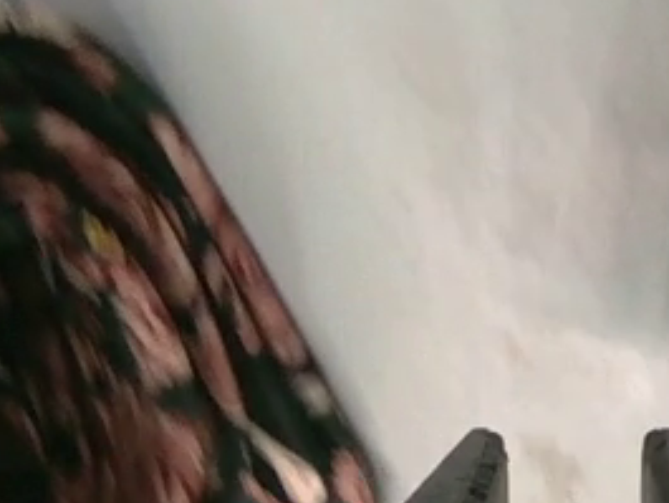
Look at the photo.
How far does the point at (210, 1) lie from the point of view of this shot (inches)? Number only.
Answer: 6.5
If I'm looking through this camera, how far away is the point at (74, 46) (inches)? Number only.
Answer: 6.9
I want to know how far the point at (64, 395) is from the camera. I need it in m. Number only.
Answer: 0.182
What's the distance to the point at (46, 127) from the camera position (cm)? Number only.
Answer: 16.9
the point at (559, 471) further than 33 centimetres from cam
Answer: no
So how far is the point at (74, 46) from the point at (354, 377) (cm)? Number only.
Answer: 6.8
